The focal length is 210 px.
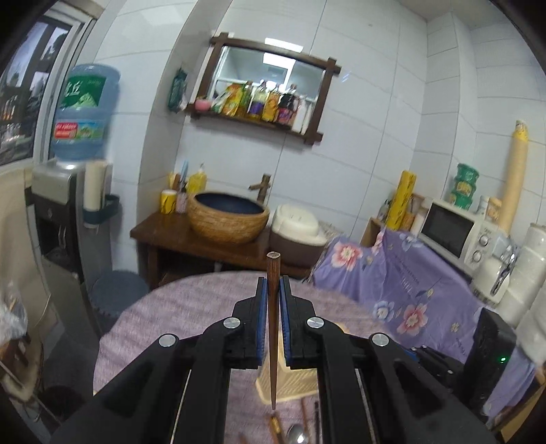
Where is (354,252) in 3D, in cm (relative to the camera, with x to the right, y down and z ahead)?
(35.3, 10.1, 86.1)

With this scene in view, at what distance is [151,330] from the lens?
1.209 feet

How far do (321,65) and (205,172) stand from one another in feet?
3.06

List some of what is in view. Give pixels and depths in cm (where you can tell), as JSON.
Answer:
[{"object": "microwave", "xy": [458, 232]}, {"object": "rice cooker", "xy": [298, 232], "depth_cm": 77.2}, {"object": "water dispenser", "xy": [74, 167]}, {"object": "tap", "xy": [261, 187], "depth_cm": 108.6}, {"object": "basin", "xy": [227, 217], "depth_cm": 78.6}, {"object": "wooden wall shelf", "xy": [259, 119], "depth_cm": 98.0}]

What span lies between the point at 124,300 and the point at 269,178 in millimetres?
926

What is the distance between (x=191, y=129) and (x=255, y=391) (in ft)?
3.99

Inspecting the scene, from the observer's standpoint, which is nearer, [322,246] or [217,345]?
[217,345]

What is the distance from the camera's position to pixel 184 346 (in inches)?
2.62

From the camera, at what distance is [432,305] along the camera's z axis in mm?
631

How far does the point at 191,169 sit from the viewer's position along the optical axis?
1.11 m

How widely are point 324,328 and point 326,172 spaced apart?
121.0 centimetres

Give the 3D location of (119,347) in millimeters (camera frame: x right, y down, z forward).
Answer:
(-315, 241, 290)

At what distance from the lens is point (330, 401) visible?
42 mm

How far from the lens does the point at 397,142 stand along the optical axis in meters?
1.13

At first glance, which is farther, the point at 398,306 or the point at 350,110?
the point at 350,110

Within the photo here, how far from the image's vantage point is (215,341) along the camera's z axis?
0.218ft

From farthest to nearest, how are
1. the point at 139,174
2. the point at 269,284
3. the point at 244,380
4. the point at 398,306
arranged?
the point at 398,306
the point at 139,174
the point at 244,380
the point at 269,284

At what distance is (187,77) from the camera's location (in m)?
0.80
